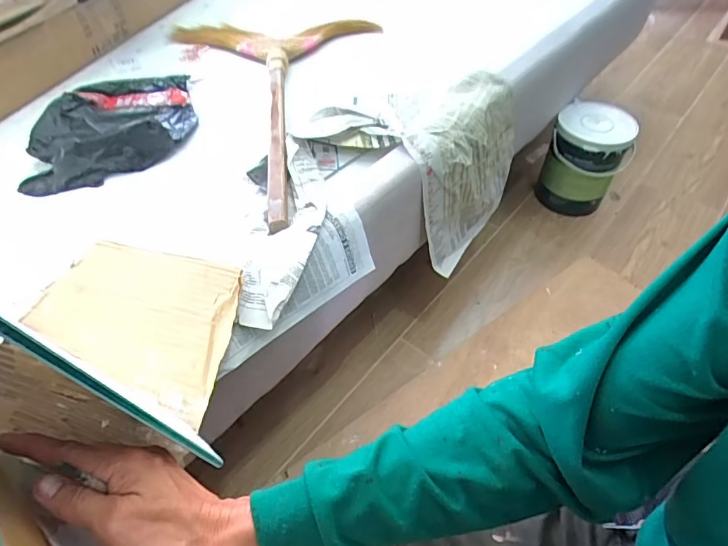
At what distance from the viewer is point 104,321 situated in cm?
46.8

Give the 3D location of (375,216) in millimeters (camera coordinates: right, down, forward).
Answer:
(15, -75, 616)

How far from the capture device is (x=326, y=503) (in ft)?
0.990

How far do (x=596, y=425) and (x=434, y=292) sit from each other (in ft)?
2.183

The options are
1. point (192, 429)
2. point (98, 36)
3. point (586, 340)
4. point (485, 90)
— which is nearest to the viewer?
point (586, 340)

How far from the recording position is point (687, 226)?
3.428 ft

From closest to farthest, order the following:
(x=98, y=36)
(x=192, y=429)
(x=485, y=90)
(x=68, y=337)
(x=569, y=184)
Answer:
(x=192, y=429) → (x=68, y=337) → (x=485, y=90) → (x=98, y=36) → (x=569, y=184)

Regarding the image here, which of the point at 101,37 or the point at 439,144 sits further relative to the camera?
the point at 101,37

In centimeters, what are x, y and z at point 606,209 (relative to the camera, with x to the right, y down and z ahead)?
(56.7, -14.8, 108.6)

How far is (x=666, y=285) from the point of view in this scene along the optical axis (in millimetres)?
285

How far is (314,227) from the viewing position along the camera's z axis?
0.541 metres

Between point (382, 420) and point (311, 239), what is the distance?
1.348 feet

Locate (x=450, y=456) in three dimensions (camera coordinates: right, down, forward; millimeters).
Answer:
(60, 127, 322)

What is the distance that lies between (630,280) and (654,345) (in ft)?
2.577

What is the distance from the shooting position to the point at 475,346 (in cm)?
88.1

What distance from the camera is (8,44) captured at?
719 mm

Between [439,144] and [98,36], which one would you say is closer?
[439,144]

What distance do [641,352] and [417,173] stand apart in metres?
0.423

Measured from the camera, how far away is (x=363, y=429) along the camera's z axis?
0.793 meters

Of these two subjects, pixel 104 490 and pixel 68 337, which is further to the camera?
pixel 68 337

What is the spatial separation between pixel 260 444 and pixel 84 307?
0.411m

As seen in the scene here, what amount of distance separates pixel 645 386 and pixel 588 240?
84.9 centimetres

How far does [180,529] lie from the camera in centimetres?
28.4
